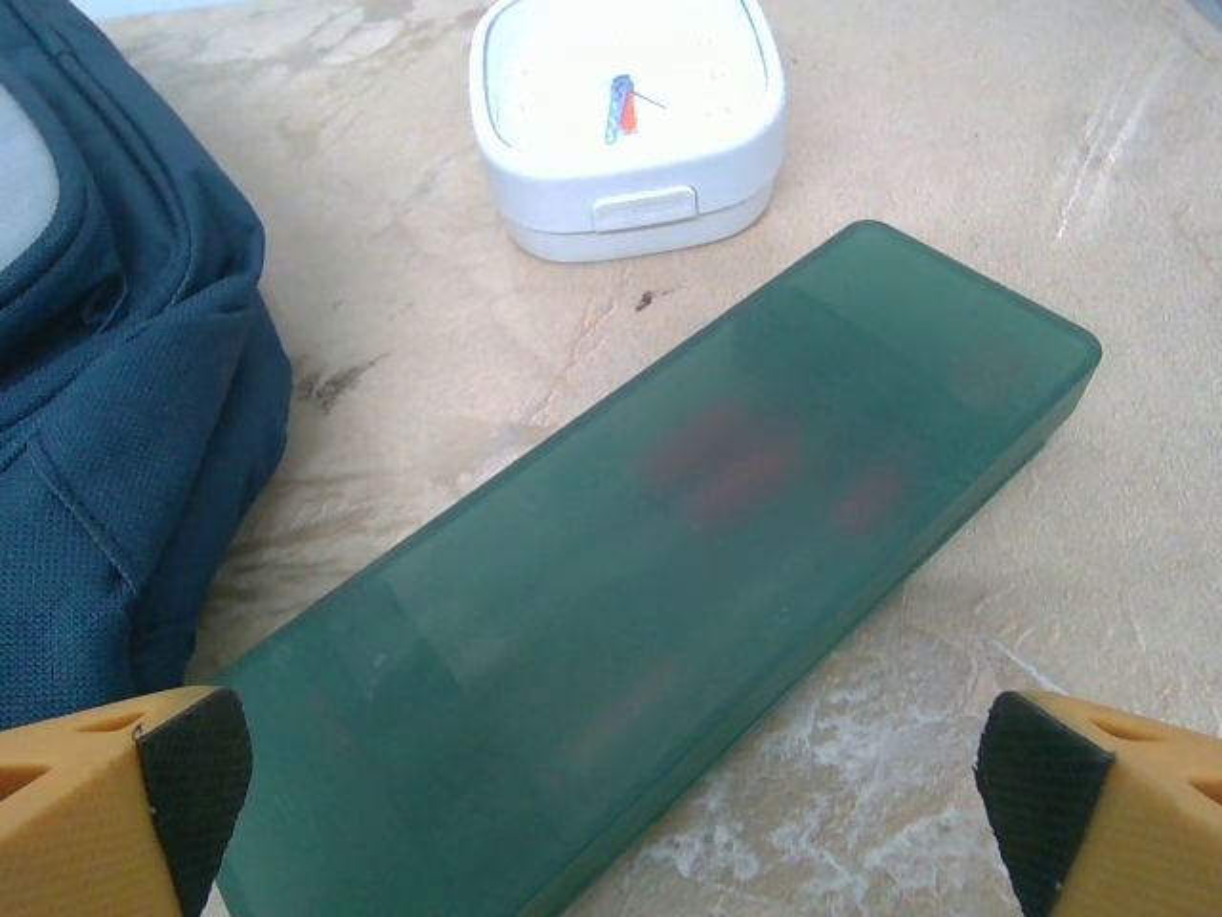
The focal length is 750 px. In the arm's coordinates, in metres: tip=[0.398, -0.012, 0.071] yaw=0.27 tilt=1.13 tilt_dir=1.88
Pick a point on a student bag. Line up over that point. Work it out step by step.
Student bag: pixel (115, 383)
Spot straight below the gripper: (628, 790)
Gap right in the picture ≈ -0.093 m
Gap up in the picture ≈ 0.063 m
Picture right, in the arm's axes = (cos(yaw), sin(yaw)) = (cos(0.27), sin(0.27)) = (0.964, 0.267)
Picture up, in the arm's axes = (-sin(yaw), cos(yaw)) = (-0.267, 0.964)
Move = gap right * picture right + gap up * picture up = -0.093 * (0.964, 0.267) + 0.063 * (-0.267, 0.964) = (-0.106, 0.036) m
Goal = tip + move = (0.398, -0.012) + (-0.106, 0.036) = (0.292, 0.024) m
Distance to move = sqrt((-0.106)^2 + 0.036^2) = 0.112 m
Lined up before the move (within 0.02 m)? 0.112 >= 0.02, so no
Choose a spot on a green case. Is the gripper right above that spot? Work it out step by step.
Green case: pixel (669, 595)
Spot straight below the gripper: (628, 790)
Gap right in the picture ≈ 0.007 m
Gap up in the picture ≈ 0.033 m
Picture right, in the arm's axes = (cos(yaw), sin(yaw)) = (cos(0.27), sin(0.27)) = (0.964, 0.267)
Picture up, in the arm's axes = (-sin(yaw), cos(yaw)) = (-0.267, 0.964)
Move = gap right * picture right + gap up * picture up = 0.007 * (0.964, 0.267) + 0.033 * (-0.267, 0.964) = (-0.002, 0.034) m
Goal = tip + move = (0.398, -0.012) + (-0.002, 0.034) = (0.396, 0.022) m
Distance to move = sqrt((-0.002)^2 + 0.034^2) = 0.034 m
Lined up (within 0.02 m)? 0.034 >= 0.02, so no
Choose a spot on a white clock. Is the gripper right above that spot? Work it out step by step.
White clock: pixel (629, 115)
Spot straight below the gripper: (628, 790)
Gap right in the picture ≈ 0.002 m
Gap up in the picture ≈ 0.181 m
Picture right, in the arm's axes = (cos(yaw), sin(yaw)) = (cos(0.27), sin(0.27)) = (0.964, 0.267)
Picture up, in the arm's axes = (-sin(yaw), cos(yaw)) = (-0.267, 0.964)
Move = gap right * picture right + gap up * picture up = 0.002 * (0.964, 0.267) + 0.181 * (-0.267, 0.964) = (-0.046, 0.175) m
Goal = tip + move = (0.398, -0.012) + (-0.046, 0.175) = (0.352, 0.163) m
Distance to move = sqrt((-0.046)^2 + 0.175^2) = 0.181 m
Lined up (within 0.02 m)? 0.181 >= 0.02, so no
